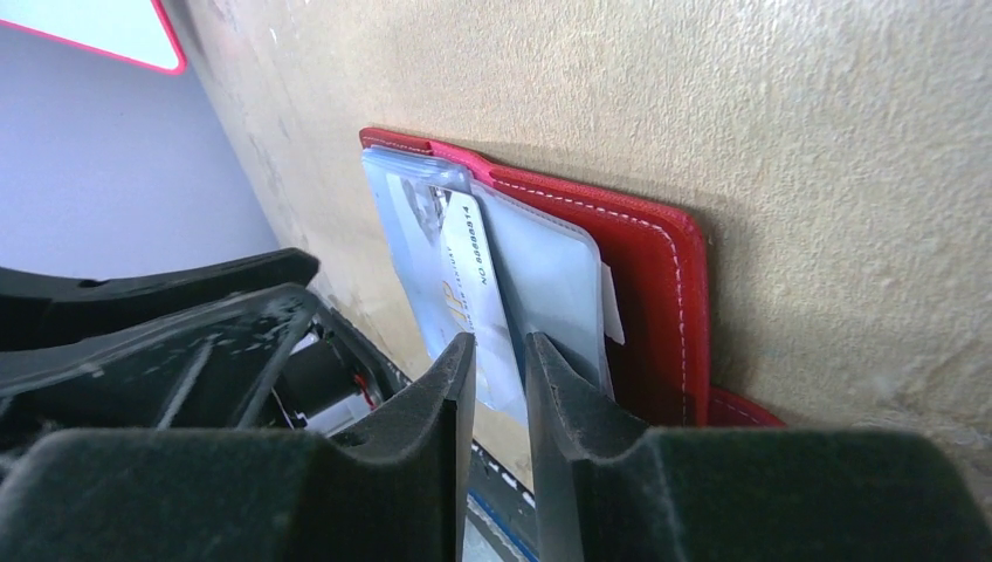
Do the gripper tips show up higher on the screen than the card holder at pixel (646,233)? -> No
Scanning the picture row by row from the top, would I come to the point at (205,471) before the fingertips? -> No
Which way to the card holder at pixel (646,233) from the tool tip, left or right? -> Right
